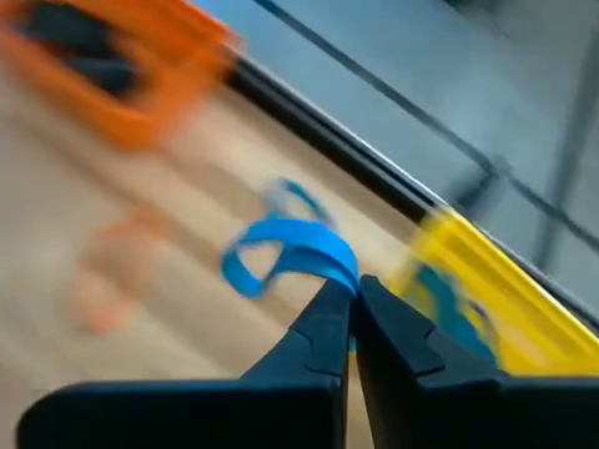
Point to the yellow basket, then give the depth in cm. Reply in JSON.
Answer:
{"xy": [497, 306], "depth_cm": 29.2}

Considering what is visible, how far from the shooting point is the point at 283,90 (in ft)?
1.12

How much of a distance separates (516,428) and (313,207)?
0.28m

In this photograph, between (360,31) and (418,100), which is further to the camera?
(360,31)

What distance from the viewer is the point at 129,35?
32.9 cm

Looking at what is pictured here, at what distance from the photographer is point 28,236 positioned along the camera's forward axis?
0.806 feet

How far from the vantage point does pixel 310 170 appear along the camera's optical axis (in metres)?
0.33

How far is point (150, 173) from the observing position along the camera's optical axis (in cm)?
28.8

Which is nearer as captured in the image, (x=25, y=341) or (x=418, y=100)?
(x=25, y=341)

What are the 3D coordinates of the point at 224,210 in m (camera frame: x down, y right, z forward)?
(-0.010, -0.053, 0.292)

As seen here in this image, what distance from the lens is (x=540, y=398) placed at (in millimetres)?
33

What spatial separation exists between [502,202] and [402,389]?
1.86 metres

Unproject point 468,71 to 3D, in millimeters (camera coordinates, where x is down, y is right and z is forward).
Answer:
(-822, 910, 2126)

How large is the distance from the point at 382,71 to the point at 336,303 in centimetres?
199.2

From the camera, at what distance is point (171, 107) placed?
0.26 m

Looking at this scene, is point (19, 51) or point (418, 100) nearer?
point (19, 51)

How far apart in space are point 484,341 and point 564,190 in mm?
1991

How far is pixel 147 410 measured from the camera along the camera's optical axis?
0.113 ft

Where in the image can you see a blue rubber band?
(286, 255)
